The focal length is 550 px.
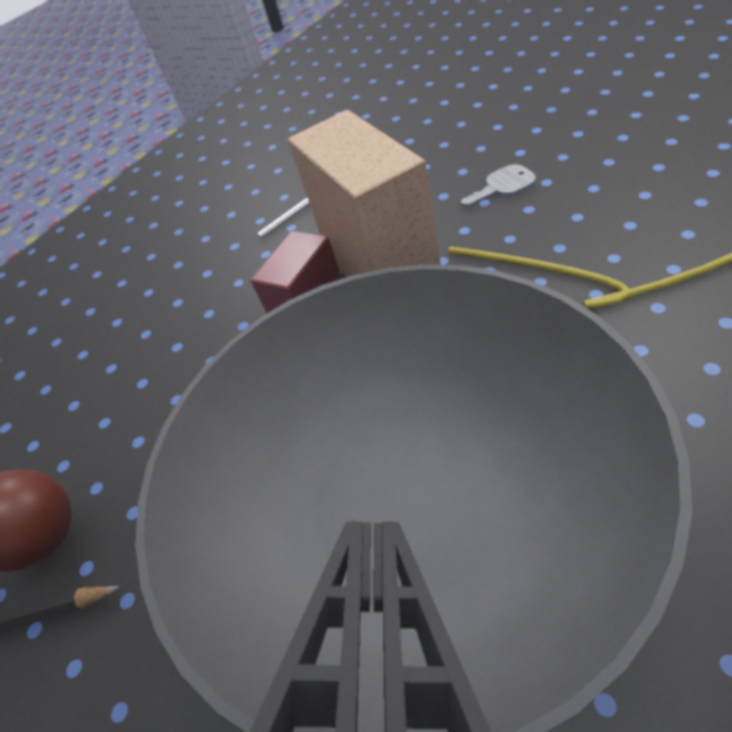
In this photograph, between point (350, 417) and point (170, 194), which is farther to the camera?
point (170, 194)

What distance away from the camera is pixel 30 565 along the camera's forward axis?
9.20 inches

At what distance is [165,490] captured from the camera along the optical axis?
0.209 m

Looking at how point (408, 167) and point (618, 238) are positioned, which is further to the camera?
point (618, 238)

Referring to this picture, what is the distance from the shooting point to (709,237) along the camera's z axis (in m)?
0.286

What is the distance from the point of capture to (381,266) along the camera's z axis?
270 millimetres

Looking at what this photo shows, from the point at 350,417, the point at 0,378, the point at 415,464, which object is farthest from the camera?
the point at 0,378

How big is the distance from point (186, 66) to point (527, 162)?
1.704m

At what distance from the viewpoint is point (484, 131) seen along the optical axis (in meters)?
0.400

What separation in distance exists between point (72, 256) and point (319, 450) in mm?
285

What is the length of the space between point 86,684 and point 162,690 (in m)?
0.032

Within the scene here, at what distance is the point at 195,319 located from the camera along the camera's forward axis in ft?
1.099

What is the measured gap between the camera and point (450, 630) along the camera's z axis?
0.188 m

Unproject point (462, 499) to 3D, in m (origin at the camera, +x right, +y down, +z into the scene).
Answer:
(0.038, 0.053, 0.220)

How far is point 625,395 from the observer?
0.196 meters

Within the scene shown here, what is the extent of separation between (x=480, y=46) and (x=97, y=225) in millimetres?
364

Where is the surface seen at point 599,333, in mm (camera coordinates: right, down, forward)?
(87, -12, 206)
